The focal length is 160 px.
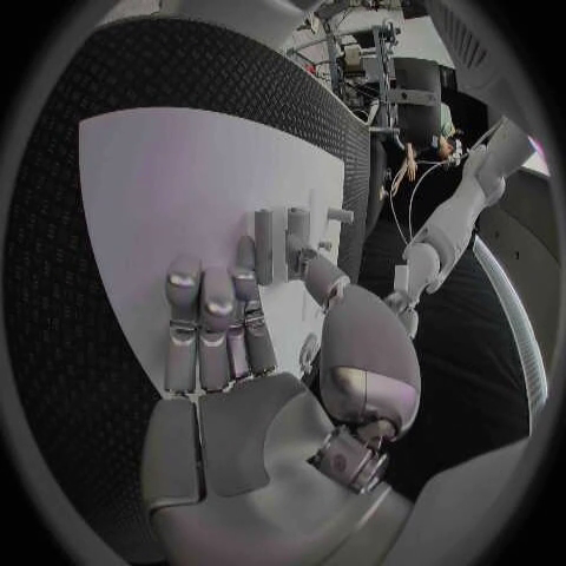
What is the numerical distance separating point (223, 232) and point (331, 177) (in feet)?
0.724

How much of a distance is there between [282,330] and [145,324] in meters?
0.175

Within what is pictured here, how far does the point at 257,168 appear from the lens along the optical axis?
0.128 m

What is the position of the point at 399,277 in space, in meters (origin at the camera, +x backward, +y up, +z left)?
(-0.294, 0.007, -0.269)

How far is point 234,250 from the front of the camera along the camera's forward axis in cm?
13.1

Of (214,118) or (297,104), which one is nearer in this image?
(214,118)

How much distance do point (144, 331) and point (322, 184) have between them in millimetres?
260

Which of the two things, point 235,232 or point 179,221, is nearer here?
point 179,221

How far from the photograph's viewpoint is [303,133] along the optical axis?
16.8 centimetres

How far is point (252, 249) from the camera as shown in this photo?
0.133 metres

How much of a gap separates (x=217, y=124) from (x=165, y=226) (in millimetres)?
71

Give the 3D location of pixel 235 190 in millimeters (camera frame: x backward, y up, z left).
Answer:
(-117, 59, 35)

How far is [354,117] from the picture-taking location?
30.3cm

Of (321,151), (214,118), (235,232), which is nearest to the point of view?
(214,118)

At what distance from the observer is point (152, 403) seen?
92 mm

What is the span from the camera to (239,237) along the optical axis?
0.434 feet

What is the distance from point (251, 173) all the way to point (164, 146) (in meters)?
0.074

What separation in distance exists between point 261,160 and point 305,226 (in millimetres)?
67

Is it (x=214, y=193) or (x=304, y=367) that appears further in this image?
(x=304, y=367)

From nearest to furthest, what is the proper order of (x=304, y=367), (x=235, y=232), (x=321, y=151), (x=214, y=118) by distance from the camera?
(x=214, y=118), (x=235, y=232), (x=321, y=151), (x=304, y=367)

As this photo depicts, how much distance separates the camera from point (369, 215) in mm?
1193

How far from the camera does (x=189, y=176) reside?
87mm

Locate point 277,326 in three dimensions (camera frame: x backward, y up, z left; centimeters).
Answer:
(-21.3, -4.8, 0.2)
